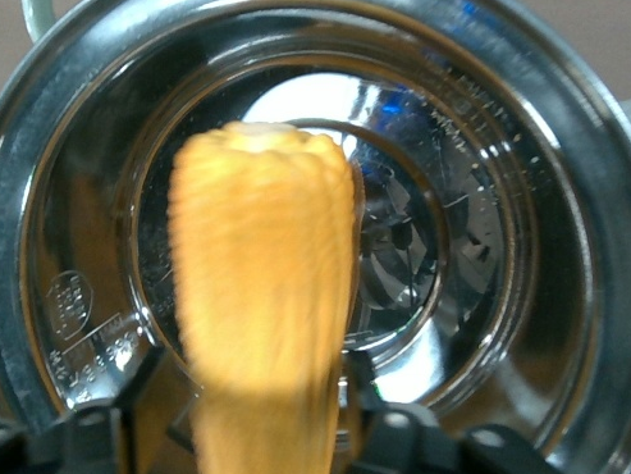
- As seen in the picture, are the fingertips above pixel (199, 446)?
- yes
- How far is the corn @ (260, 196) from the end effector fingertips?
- around 0.06 m
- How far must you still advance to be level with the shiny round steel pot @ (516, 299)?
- around 0.05 m
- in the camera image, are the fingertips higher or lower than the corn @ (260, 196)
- lower
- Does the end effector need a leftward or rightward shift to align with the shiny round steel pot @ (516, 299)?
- right
